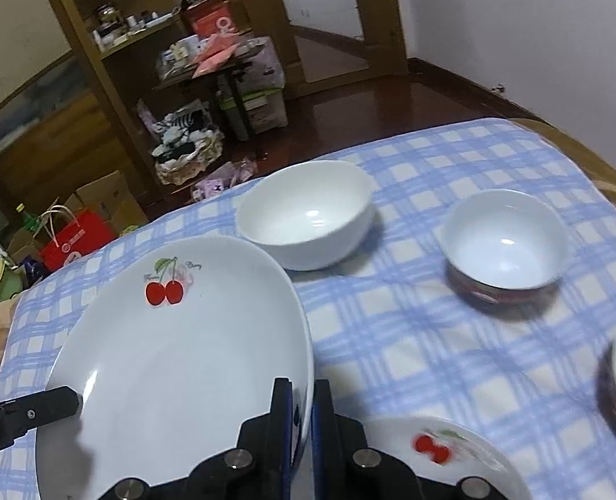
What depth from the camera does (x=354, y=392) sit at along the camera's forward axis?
0.244 meters

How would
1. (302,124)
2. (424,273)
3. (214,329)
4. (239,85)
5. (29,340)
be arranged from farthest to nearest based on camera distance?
1. (302,124)
2. (239,85)
3. (29,340)
4. (424,273)
5. (214,329)

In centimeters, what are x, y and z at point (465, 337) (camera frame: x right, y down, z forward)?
(12.5, 6.5, 25.2)

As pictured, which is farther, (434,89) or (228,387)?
(434,89)

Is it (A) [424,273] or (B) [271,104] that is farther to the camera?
(B) [271,104]

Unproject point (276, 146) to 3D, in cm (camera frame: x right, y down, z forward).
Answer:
(-13.4, -45.5, 149.0)

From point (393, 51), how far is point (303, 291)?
6.724 feet

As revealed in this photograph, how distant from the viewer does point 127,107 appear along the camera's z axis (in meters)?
1.164

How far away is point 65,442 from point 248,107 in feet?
5.039

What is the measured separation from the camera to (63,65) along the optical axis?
977 millimetres

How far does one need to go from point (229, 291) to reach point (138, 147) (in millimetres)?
1294

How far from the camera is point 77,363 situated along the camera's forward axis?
18.2cm

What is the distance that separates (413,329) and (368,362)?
43mm

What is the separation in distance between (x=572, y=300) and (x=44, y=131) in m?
1.672

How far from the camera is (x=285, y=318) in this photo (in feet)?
0.506

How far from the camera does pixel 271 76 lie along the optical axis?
4.623 ft

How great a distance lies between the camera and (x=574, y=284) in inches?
10.04

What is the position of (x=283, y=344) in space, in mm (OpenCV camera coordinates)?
(-11, 42, 153)

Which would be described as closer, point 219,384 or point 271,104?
point 219,384

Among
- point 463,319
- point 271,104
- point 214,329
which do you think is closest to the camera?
point 214,329

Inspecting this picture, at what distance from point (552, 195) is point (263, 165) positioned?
45.95 inches

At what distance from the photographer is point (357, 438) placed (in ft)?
0.271

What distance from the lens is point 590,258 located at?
0.266 m
